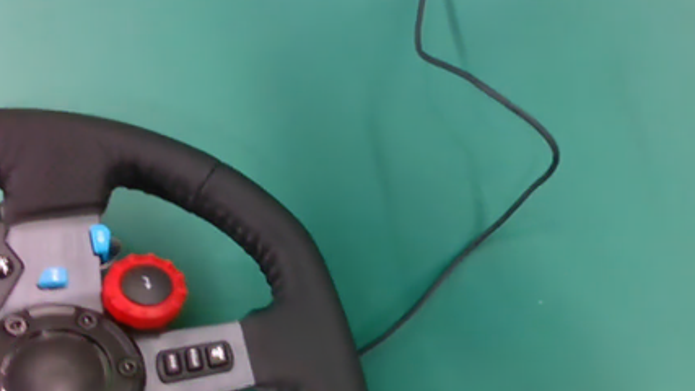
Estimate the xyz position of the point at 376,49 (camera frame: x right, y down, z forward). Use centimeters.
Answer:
(1.9, -9.5, 48.1)

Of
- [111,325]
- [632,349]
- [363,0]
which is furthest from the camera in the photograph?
[363,0]

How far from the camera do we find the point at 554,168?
43.4 cm

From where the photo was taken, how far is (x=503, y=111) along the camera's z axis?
1.517 feet

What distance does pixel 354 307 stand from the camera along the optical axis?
461 mm

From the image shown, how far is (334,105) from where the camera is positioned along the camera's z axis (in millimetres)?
480

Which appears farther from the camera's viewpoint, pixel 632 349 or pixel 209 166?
pixel 632 349

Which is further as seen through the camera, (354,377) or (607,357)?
(607,357)

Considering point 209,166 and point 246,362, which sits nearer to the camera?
point 246,362

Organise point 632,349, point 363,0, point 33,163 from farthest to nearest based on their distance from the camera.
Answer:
point 363,0, point 632,349, point 33,163

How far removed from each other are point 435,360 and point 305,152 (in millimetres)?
156

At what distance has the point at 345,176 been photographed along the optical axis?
0.472 m

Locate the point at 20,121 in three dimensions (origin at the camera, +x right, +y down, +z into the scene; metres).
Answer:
(-0.145, -0.033, 0.342)

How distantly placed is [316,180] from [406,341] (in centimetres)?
11.7

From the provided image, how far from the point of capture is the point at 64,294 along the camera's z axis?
0.998ft

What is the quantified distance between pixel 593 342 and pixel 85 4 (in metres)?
0.399

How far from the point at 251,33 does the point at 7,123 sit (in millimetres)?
193

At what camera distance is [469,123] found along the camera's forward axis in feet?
1.526

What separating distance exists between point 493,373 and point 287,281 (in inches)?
7.00

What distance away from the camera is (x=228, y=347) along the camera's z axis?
0.302 metres

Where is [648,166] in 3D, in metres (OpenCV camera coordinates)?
(0.186, -0.018, 0.444)

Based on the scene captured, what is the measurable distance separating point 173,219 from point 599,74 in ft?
0.947

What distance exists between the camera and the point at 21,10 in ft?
1.714
